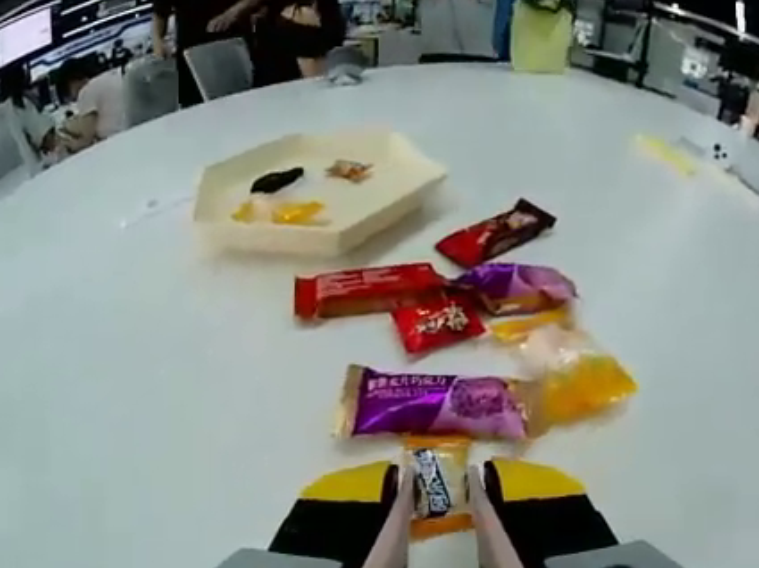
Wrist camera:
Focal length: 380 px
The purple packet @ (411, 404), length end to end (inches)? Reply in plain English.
The real-world length of the purple packet @ (411, 404) comes to approximately 3.1 inches.
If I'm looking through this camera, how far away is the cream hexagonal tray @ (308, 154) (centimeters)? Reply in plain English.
Measured from the camera, the cream hexagonal tray @ (308, 154) is 36.7 centimeters away.
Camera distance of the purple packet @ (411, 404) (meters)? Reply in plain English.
Looking through the camera, the purple packet @ (411, 404) is about 0.149 meters away.
